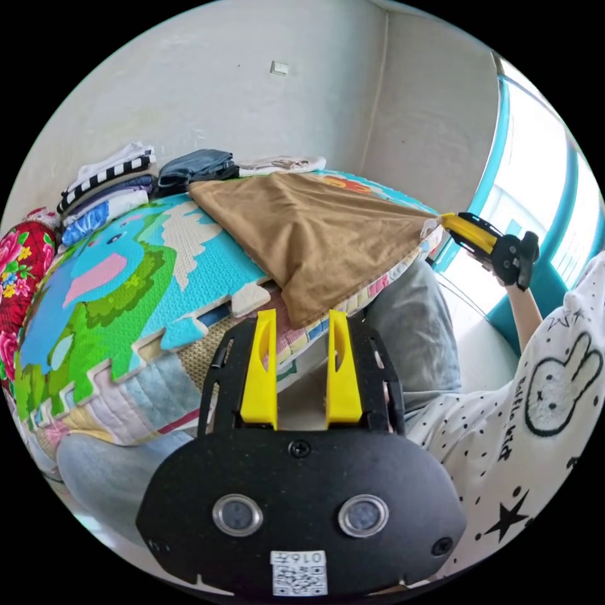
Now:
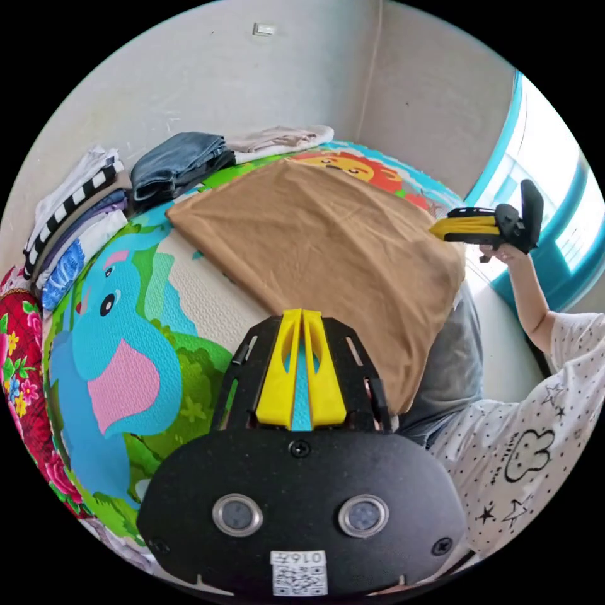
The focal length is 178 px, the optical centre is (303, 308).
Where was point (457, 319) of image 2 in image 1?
[420, 300]
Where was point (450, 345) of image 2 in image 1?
[413, 326]
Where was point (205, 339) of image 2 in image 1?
[167, 246]
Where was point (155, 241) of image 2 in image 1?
[164, 209]
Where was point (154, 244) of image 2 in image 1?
[162, 211]
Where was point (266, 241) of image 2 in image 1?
[234, 207]
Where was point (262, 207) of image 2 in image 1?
[242, 194]
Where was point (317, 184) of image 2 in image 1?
[289, 185]
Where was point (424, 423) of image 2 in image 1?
hidden
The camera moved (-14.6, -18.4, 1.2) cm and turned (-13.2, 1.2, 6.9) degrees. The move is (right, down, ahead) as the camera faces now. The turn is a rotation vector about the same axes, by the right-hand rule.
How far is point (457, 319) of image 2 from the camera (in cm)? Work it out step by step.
In image 1: (420, 300)
Lens distortion: too large to triangulate
Estimated depth ~ 39.3 cm
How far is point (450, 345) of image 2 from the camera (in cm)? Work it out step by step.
In image 1: (413, 326)
Lens distortion: too large to triangulate
Estimated depth ~ 39.5 cm
